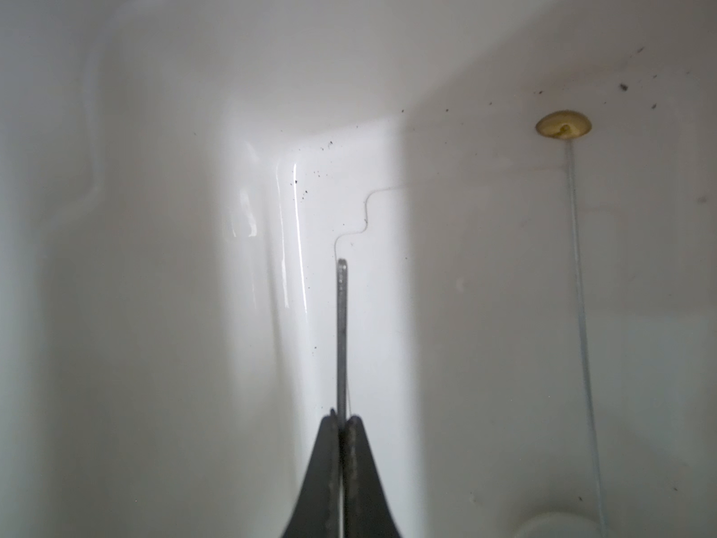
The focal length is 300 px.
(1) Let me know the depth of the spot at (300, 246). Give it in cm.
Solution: 17.5
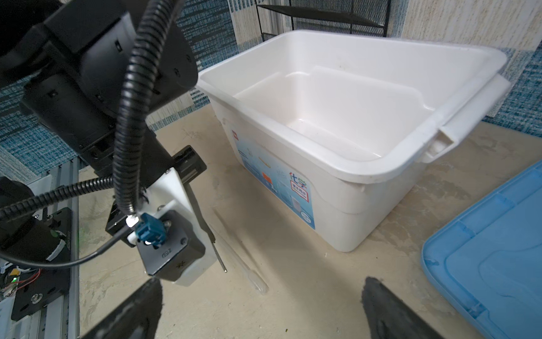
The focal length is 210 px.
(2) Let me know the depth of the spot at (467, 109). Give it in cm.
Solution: 16.6
